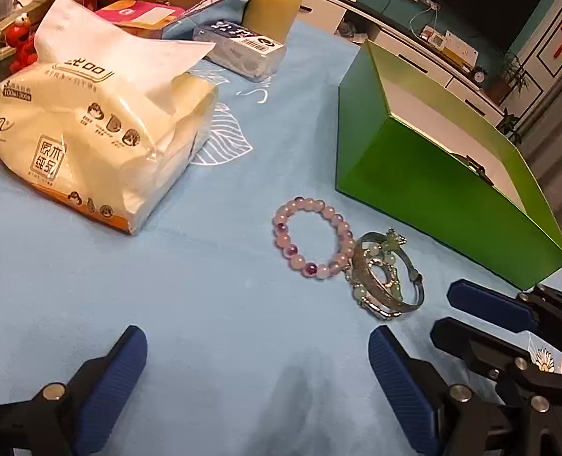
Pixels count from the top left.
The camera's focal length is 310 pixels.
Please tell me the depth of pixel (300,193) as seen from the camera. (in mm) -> Somewhere near 213 mm.
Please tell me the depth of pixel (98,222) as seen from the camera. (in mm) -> Somewhere near 142 mm.
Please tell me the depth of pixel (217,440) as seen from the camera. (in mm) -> Somewhere near 108 mm.
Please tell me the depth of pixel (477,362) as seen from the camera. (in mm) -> Somewhere near 112 mm.
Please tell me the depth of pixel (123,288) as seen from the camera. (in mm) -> Somewhere near 130 mm.
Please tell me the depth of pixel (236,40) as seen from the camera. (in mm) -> Somewhere near 266 mm.
